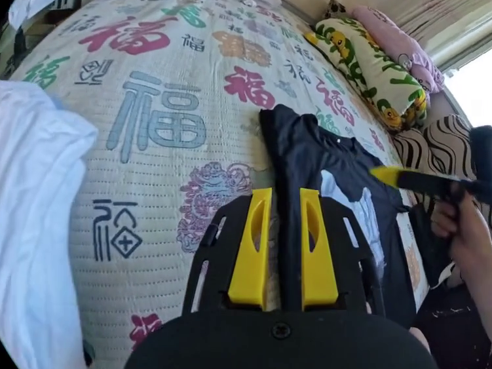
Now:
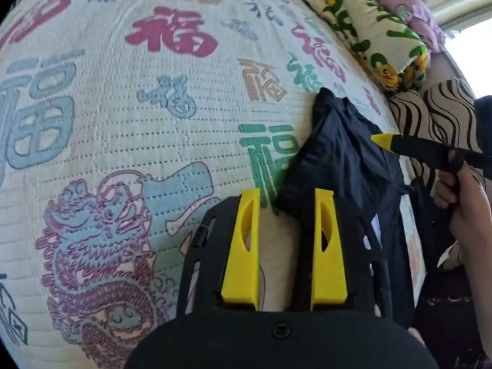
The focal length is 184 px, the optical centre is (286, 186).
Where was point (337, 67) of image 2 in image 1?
[348, 113]
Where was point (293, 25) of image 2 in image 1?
[317, 81]
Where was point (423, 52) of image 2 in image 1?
[421, 95]
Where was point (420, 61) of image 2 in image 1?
[419, 103]
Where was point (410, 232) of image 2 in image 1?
[408, 243]
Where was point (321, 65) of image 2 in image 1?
[337, 114]
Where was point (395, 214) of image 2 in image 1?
[391, 224]
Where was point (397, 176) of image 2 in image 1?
[395, 198]
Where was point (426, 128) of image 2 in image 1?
[426, 160]
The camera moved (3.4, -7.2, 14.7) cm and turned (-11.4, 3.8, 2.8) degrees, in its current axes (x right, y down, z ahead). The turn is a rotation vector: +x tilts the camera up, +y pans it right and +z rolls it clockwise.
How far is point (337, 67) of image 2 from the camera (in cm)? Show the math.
Match in image 1: (348, 113)
Lens distortion: too large to triangulate
Estimated depth ~ 46.7 cm
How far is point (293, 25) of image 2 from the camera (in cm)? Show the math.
Match in image 1: (317, 81)
Lens distortion: too large to triangulate
Estimated depth ~ 38.4 cm
